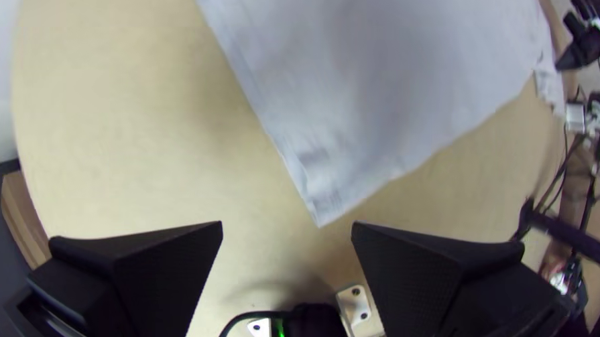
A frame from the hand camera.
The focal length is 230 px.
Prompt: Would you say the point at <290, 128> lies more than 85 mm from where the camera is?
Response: Yes.

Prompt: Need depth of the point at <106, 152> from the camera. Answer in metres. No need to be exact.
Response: 0.14 m.

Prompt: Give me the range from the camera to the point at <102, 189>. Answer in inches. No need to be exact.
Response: 6 in.

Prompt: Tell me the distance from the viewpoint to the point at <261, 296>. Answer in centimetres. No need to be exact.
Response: 18 cm.

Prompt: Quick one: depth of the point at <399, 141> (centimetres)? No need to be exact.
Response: 17 cm.

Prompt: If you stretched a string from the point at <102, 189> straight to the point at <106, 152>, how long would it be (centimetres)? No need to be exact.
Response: 3 cm.

